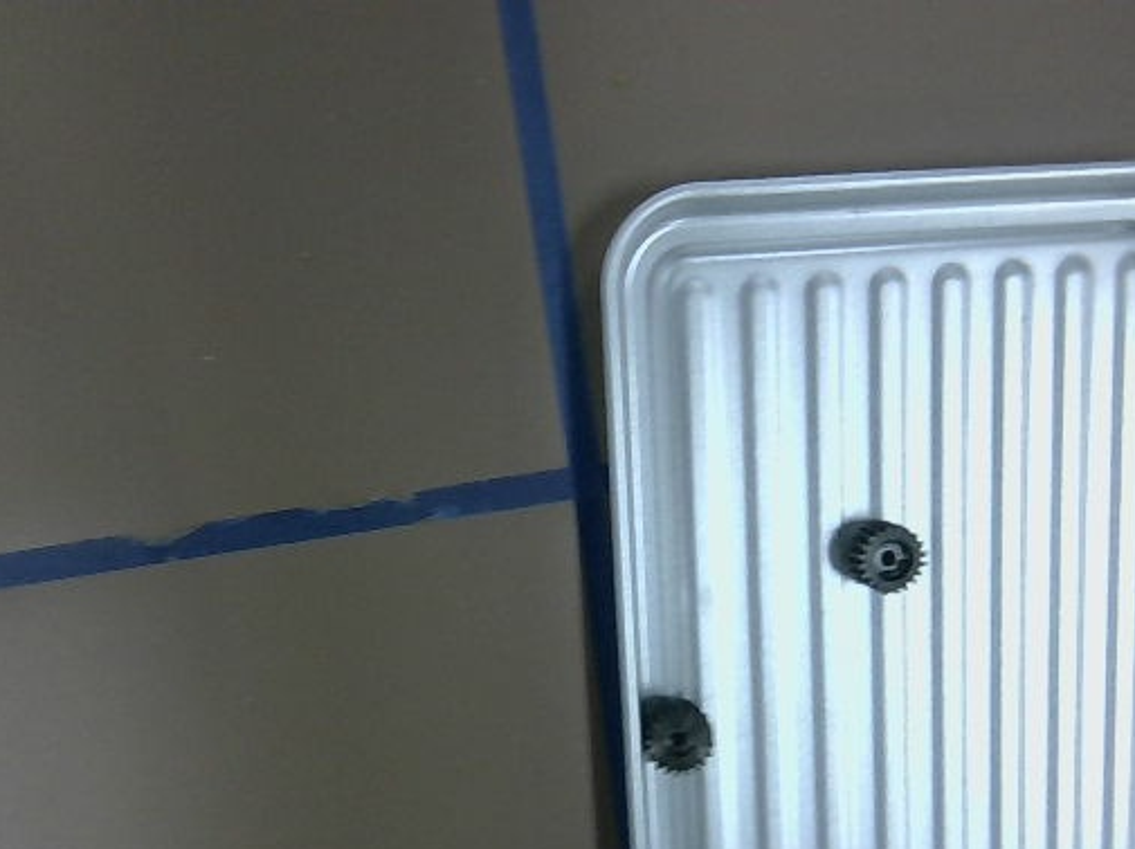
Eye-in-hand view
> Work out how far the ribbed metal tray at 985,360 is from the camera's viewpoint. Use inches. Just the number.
13.1
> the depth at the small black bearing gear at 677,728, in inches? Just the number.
13.2
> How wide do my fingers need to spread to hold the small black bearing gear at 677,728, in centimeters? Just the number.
2.2
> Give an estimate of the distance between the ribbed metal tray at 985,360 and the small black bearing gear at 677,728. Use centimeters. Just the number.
15.3
